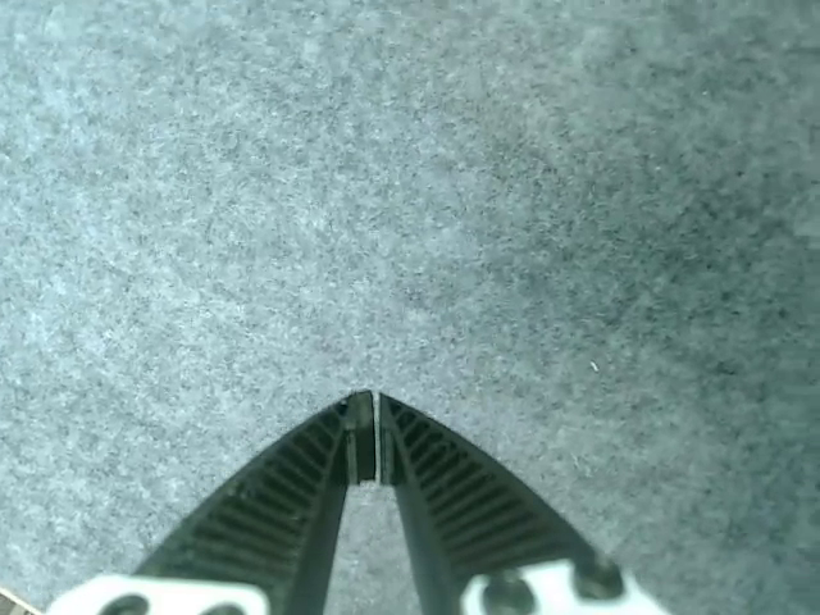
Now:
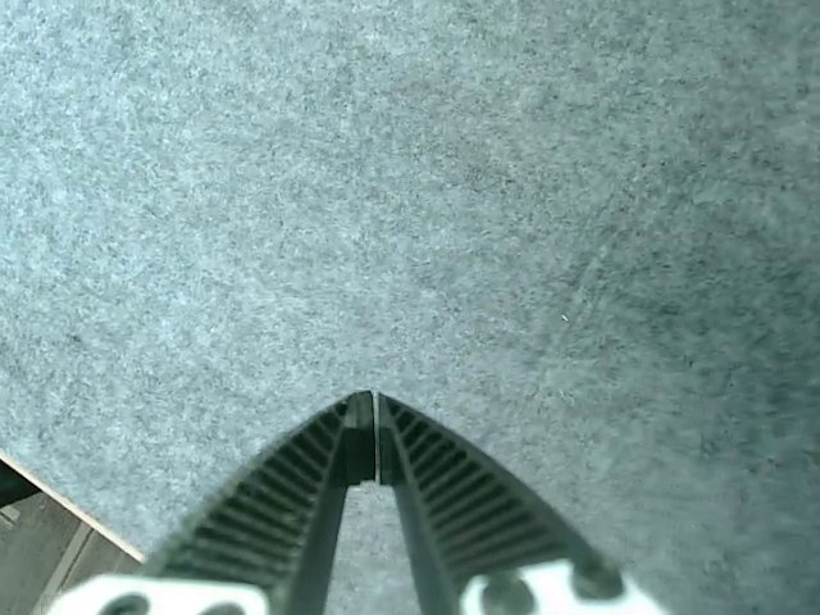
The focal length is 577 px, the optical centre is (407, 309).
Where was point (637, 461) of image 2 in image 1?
[652, 540]
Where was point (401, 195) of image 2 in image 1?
[390, 171]
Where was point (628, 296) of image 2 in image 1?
[679, 347]
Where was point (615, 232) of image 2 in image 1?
[680, 261]
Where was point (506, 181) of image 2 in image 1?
[544, 169]
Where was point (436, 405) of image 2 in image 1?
hidden
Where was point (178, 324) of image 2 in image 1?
[56, 321]
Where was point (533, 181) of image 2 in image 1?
[582, 174]
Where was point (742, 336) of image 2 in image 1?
[806, 409]
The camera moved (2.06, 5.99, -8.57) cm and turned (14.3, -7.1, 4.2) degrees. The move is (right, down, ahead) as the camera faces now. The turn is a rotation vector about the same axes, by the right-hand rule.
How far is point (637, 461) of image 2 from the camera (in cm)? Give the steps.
Same point in image 1: (652, 540)
Lens distortion: small
With the camera's turn undone = (652, 540) rotated by (-14.3, 7.1, -4.2) degrees = (815, 729)
Disparity in y = 729 − 461 = 268 px
Pixels from centre = 729 − 309 = 420 px
Depth = (focal length × move down − pixels from centre × move ahead) ÷ disparity = (577 × 5.99 − 420 × (-8.57)) ÷ 268 = (3456.23 − (-3599.4)) ÷ 268 = 7055.63 ÷ 268 = 26.3 cm
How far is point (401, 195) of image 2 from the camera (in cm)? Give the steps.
Same point in image 1: (390, 171)
Lens distortion: small
With the camera's turn undone = (390, 171) rotated by (-14.3, 7.1, -4.2) degrees = (457, 316)
Disparity in y = 316 − 195 = 121 px
Pixels from centre = 316 − 309 = 7 px
Depth = (focal length × move down − pixels from centre × move ahead) ÷ disparity = (577 × 5.99 − 7 × (-8.57)) ÷ 121 = (3456.23 − (-59.99)) ÷ 121 = 3516.22 ÷ 121 = 29.1 cm
